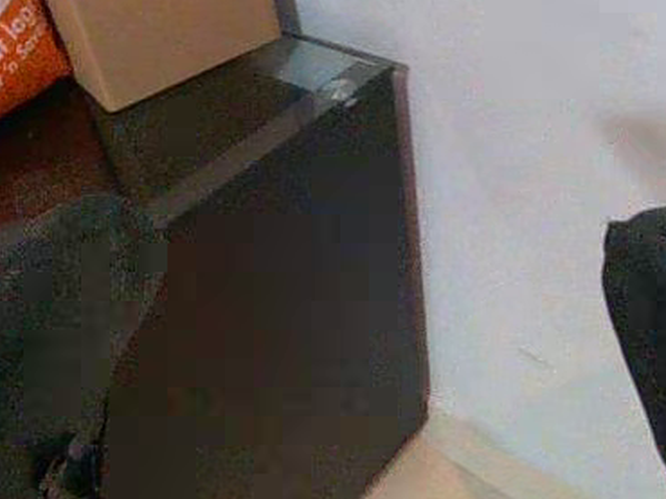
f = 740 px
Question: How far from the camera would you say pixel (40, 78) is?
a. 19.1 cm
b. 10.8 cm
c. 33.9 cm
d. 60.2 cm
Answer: d.

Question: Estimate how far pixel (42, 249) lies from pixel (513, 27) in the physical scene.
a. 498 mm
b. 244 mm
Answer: a.

